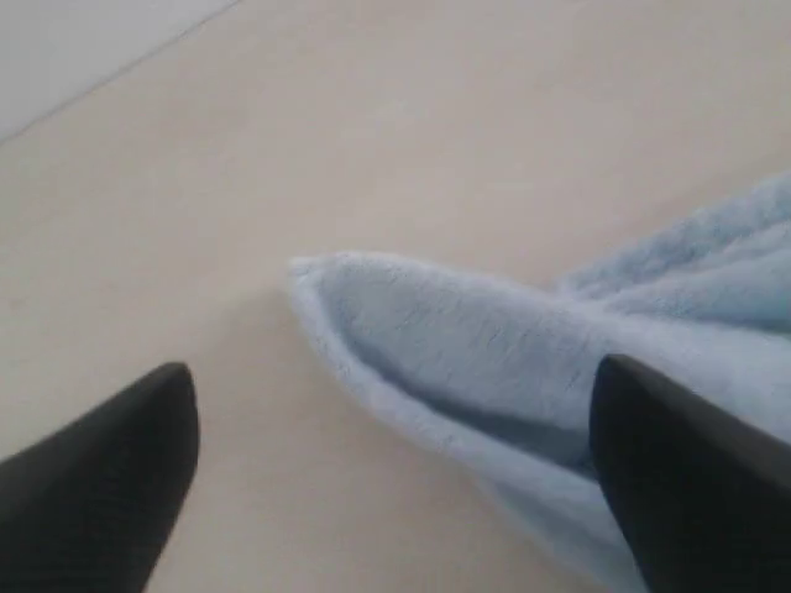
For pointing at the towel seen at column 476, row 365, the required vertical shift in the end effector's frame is down.
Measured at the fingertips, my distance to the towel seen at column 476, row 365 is 11.8 cm.
